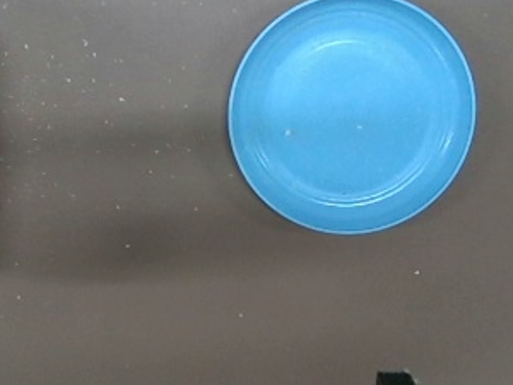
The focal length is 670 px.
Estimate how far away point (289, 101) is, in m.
0.55
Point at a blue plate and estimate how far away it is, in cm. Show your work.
Location: (353, 103)
Edge pixels: (229, 112), (474, 112)
Span in pixels = 474 - 229 = 245 px
Real span ≈ 19.8 cm
Distance = focal length · real span / span in pixels = 670 · 19.8 / 245 = 54.1 cm
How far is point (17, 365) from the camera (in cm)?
59.9
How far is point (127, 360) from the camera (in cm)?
60.0
